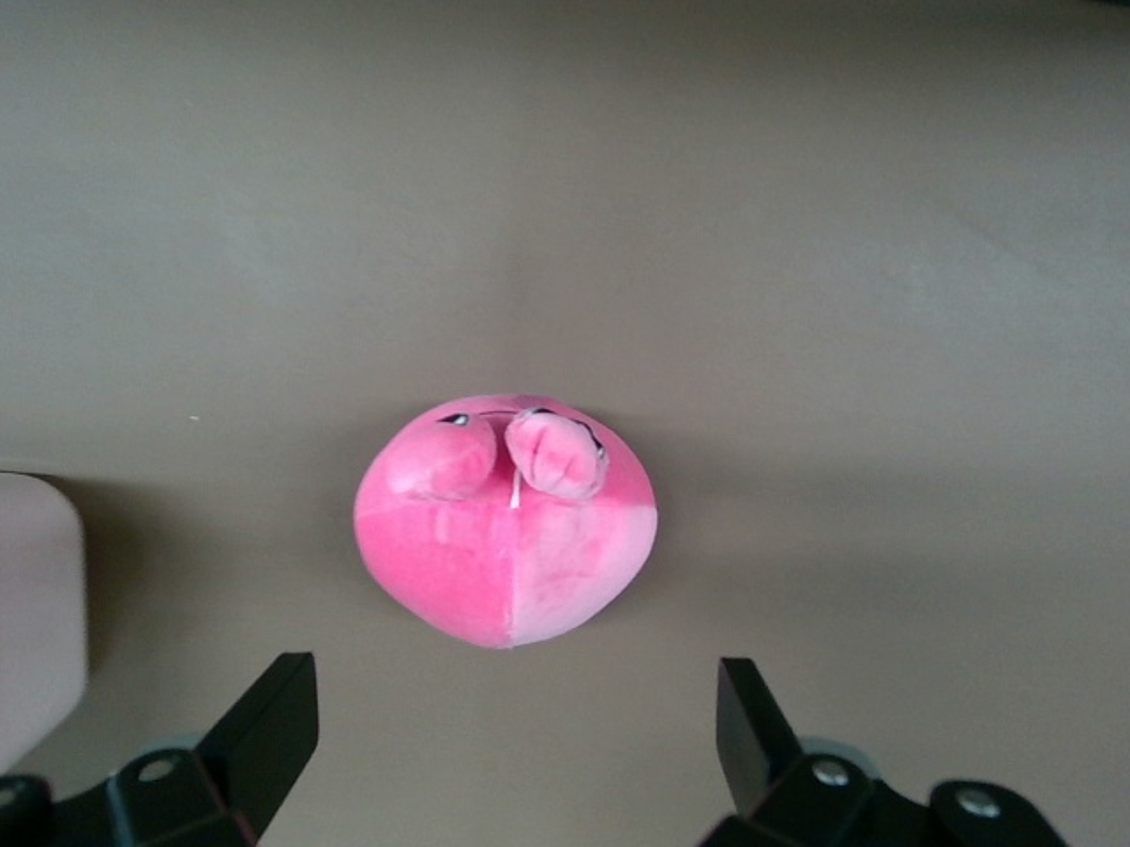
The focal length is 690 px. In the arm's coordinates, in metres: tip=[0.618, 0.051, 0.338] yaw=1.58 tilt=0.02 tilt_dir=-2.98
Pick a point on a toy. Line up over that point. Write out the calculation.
Toy: at (504, 512)
Where the gripper would land: (546, 499)
Offset right in the picture ≈ -0.023 m
Offset up in the picture ≈ -0.006 m
Picture right, in the arm's axes = (cos(yaw), sin(yaw)) = (cos(1.58), sin(1.58)) = (-0.009, 1.000)
Picture up, in the arm's axes = (-sin(yaw), cos(yaw)) = (-1.000, -0.009)
Move = offset right × picture right + offset up × picture up = -0.023 × (-0.009, 1.000) + (-0.006) × (-1.000, -0.009) = (0.006, -0.023) m
Target = tip + move = (0.618, 0.051) + (0.006, -0.023) = (0.624, 0.028) m
Distance to move = √(0.006² + (-0.023)²) = 0.024 m
Lined up already (within 0.02 m)? 0.024 ≥ 0.02, so no
